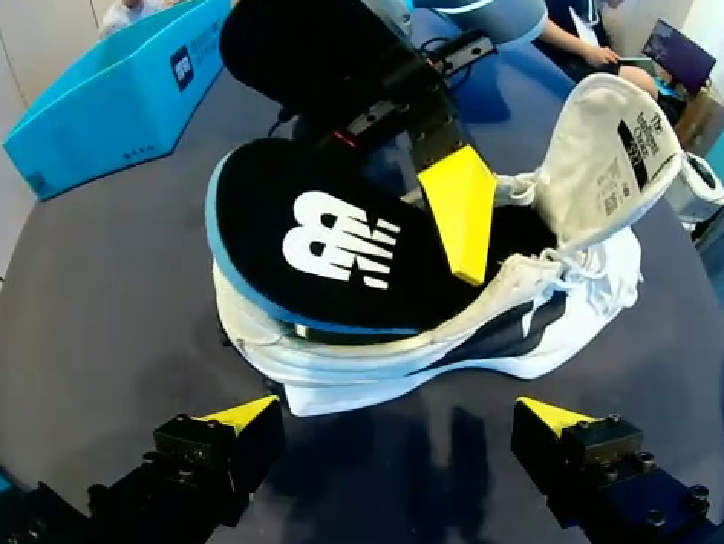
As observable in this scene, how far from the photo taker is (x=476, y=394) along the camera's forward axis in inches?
7.45

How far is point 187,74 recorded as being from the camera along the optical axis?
333 mm

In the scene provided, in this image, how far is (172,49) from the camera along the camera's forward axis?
0.279 metres

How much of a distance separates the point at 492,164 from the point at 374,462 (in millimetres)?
287

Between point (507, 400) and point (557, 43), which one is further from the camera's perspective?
point (557, 43)

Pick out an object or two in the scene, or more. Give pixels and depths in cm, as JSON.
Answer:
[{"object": "shoe", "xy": [571, 313], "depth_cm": 15.9}]

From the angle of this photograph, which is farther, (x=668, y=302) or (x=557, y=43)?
(x=557, y=43)

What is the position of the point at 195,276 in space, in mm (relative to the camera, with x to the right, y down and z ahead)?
(-137, 3, 240)

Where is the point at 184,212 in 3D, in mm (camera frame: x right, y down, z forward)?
(-173, -58, 276)

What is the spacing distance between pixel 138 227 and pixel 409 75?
0.956ft

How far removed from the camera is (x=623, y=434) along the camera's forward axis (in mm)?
54

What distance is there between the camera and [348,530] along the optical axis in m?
0.148

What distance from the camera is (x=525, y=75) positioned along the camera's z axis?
429 mm

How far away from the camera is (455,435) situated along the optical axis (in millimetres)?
177

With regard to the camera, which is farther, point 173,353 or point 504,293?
point 173,353

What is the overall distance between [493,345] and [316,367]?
85 millimetres

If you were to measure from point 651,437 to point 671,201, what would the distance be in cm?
33.4

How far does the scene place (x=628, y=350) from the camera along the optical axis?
0.636 feet
